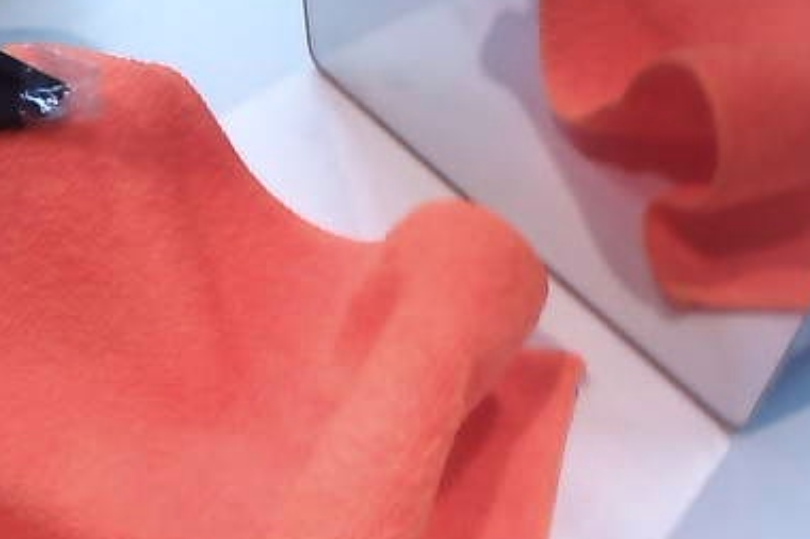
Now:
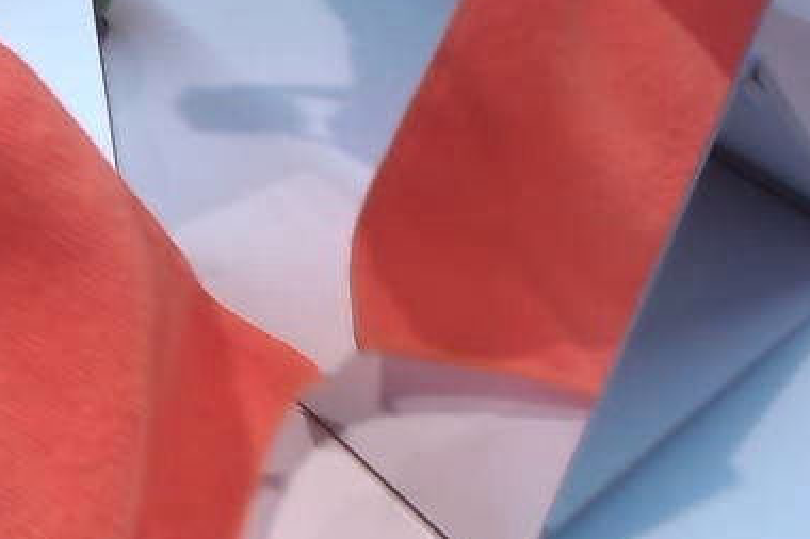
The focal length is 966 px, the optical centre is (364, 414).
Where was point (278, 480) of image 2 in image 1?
hidden
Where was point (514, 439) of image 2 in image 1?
hidden
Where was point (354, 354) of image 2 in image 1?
[555, 171]
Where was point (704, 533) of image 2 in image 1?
out of view
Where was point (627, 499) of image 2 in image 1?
out of view
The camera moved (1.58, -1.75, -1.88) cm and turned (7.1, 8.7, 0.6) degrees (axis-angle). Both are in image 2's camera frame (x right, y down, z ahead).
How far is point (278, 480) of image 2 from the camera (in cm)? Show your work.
Same point in image 1: hidden, so can't triangulate
Depth by eye ≈ 31.1 cm
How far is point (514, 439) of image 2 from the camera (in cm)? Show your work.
Same point in image 1: hidden, so can't triangulate
Depth by eye ≈ 31.9 cm
